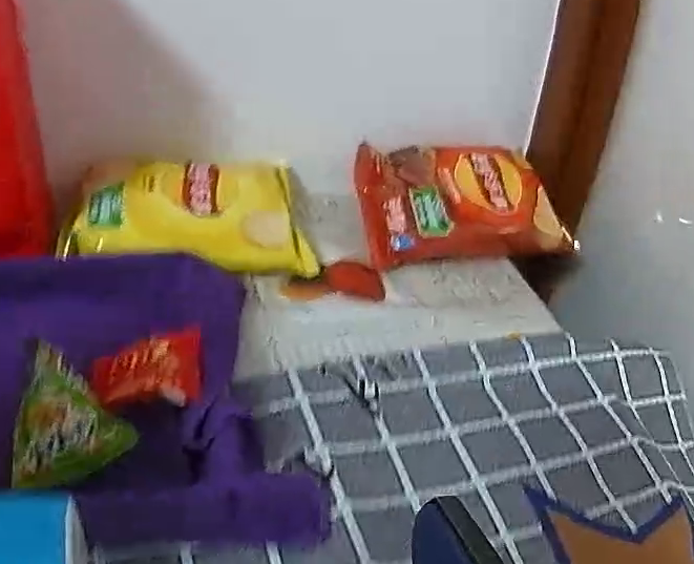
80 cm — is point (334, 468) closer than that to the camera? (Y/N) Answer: Y
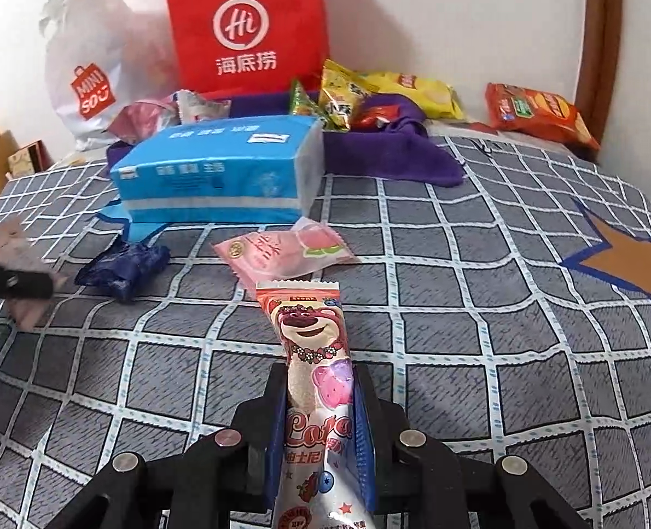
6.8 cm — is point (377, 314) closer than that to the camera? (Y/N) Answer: N
